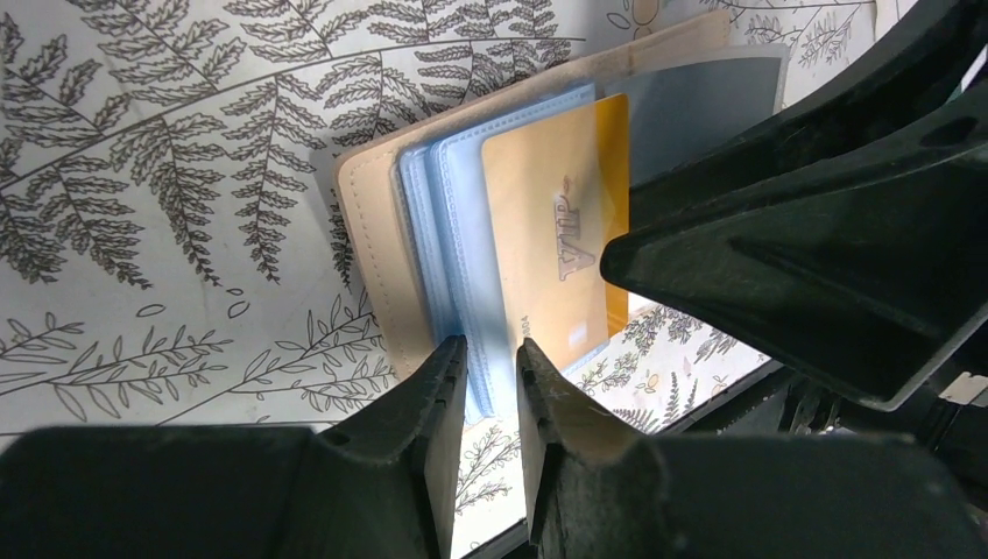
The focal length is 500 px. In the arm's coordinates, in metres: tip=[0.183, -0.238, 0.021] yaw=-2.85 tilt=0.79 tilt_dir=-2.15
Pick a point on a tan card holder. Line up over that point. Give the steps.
Tan card holder: at (368, 183)
Going straight down, the gripper lands at: (487, 347)
Error right in the picture: about -0.029 m
Error up in the picture: about 0.052 m
Picture right, in the arm's axes = (cos(yaw), sin(yaw)) = (cos(-2.85), sin(-2.85)) = (-0.958, -0.287)
Picture up, in the arm's axes = (-sin(yaw), cos(yaw)) = (0.287, -0.958)
Move = error right * picture right + error up * picture up = -0.029 * (-0.958, -0.287) + 0.052 * (0.287, -0.958) = (0.043, -0.041) m
Target = tip + move = (0.183, -0.238) + (0.043, -0.041) = (0.226, -0.279) m
Distance to move = sqrt(0.043^2 + (-0.041)^2) = 0.059 m
Lined up to begin with (within 0.02 m)? 0.059 >= 0.02, so no
